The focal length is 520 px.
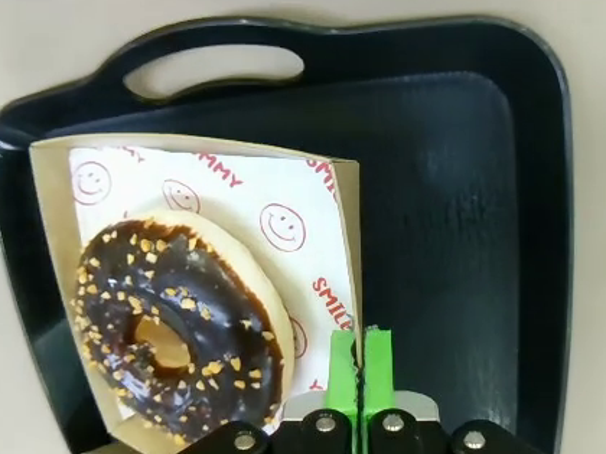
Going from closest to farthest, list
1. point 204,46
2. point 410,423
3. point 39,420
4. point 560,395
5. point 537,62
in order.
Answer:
point 410,423
point 537,62
point 560,395
point 204,46
point 39,420

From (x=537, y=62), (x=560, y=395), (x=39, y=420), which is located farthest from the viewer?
(x=39, y=420)

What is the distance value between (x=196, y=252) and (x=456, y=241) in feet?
0.401

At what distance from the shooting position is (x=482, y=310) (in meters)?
0.223

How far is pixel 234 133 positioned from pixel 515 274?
14.0 cm

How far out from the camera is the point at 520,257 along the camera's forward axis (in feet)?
0.693

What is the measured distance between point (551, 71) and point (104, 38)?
210 mm

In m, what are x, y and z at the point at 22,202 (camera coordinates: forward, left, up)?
(0.267, 0.159, 0.013)

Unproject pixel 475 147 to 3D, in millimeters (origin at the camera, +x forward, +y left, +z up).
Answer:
(206, -71, 33)

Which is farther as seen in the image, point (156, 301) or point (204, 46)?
point (204, 46)

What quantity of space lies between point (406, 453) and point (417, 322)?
14.8cm

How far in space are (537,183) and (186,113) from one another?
0.519 ft

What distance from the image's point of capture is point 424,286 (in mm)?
228

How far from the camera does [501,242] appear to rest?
0.698 feet

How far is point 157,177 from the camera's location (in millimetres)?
156

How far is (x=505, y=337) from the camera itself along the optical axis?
0.223 m

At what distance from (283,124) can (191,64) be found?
0.169 ft

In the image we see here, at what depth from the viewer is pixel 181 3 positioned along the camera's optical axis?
228mm

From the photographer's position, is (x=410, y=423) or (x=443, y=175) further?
(x=443, y=175)

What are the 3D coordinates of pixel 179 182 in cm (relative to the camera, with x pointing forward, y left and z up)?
(15.2, 3.7, 1.3)

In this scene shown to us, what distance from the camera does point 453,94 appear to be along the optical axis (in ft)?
0.662

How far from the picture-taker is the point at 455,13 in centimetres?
19.6
